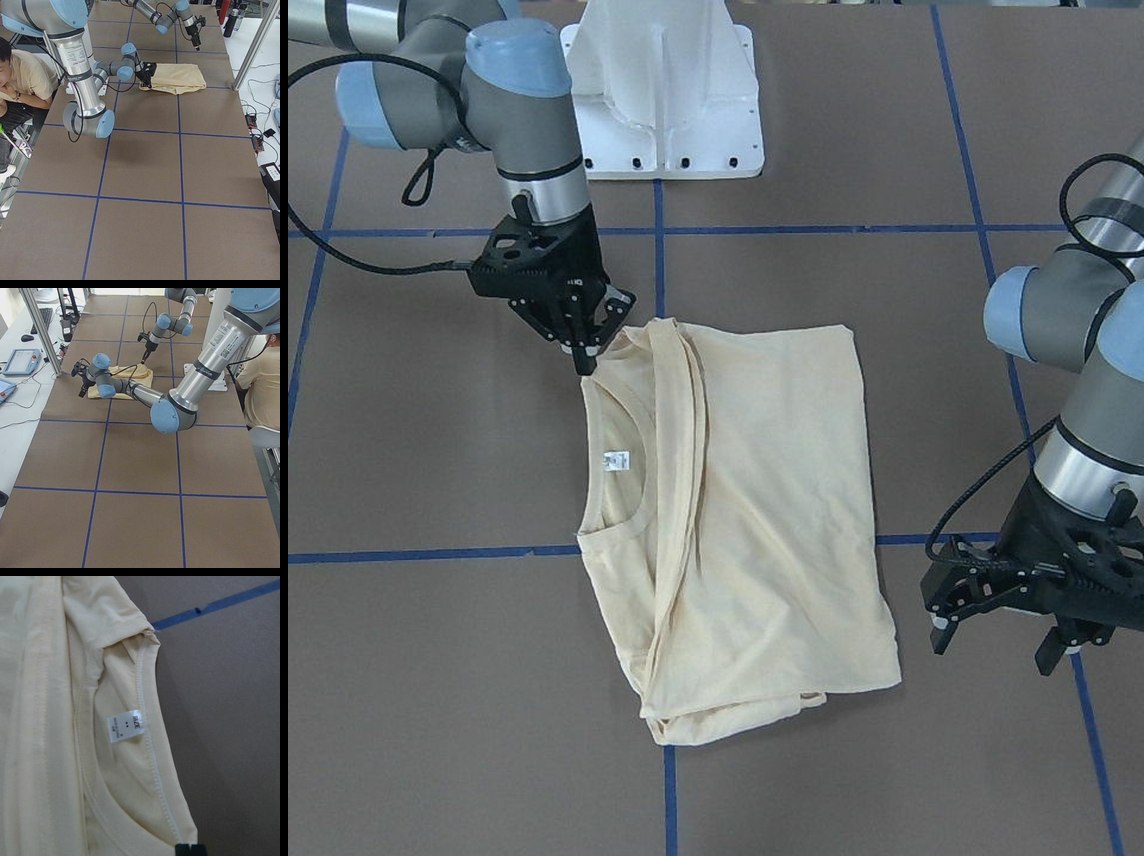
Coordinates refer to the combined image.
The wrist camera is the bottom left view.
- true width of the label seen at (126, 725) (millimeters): 29
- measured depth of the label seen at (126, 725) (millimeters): 226
